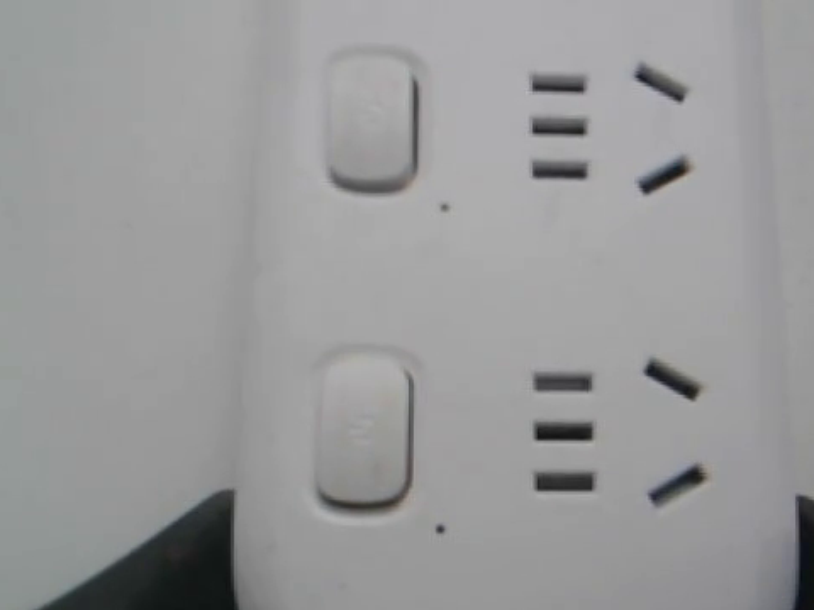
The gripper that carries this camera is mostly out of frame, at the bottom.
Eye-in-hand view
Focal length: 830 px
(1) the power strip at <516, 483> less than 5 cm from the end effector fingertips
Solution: yes
